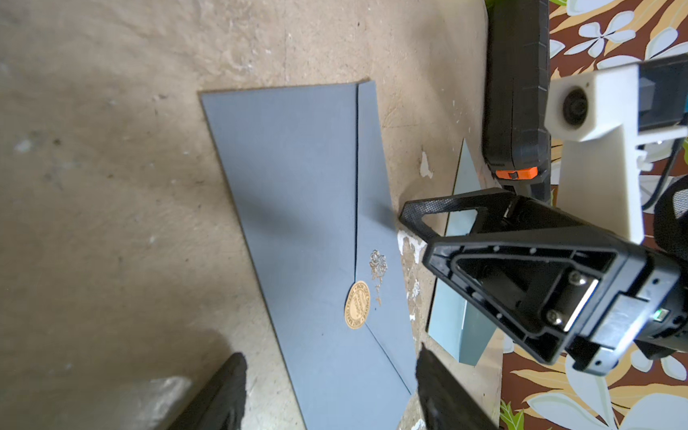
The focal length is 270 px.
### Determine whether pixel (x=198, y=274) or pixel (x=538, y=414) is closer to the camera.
pixel (x=198, y=274)

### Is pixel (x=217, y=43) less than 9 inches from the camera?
yes

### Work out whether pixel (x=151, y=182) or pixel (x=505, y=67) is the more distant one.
pixel (x=505, y=67)

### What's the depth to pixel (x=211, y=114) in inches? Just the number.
3.5

